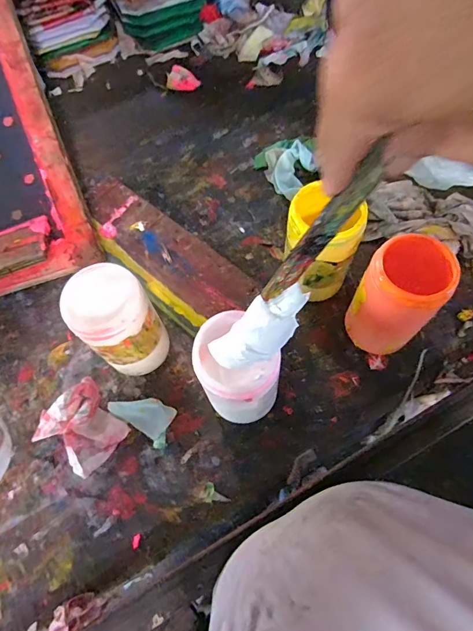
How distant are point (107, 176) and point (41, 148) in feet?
0.445

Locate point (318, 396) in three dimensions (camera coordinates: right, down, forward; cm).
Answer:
(11.5, 11.4, 53.6)

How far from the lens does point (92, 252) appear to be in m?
0.602

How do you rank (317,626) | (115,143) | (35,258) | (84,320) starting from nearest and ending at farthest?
(317,626)
(84,320)
(35,258)
(115,143)

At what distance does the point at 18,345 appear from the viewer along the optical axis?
23.53 inches

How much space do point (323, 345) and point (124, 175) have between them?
1.640 ft

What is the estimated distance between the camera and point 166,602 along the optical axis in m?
0.447

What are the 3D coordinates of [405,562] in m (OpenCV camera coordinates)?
(0.126, 0.184, 0.285)

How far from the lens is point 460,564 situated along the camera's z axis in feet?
0.863

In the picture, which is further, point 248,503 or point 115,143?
point 115,143

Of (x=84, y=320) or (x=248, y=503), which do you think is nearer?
(x=84, y=320)

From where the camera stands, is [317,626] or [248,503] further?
[248,503]

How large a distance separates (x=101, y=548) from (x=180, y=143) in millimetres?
689

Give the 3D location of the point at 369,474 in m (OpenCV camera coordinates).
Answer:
(0.193, 0.231, 0.557)

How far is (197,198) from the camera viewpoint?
2.280 feet

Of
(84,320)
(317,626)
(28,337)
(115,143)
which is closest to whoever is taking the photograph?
(317,626)

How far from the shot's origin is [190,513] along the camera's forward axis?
481 millimetres

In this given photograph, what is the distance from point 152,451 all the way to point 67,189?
1.381 ft

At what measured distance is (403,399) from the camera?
559mm

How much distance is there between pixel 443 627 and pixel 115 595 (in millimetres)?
379

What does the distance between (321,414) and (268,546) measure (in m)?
0.198

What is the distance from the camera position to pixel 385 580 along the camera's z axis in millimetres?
280

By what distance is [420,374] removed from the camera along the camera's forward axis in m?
0.569
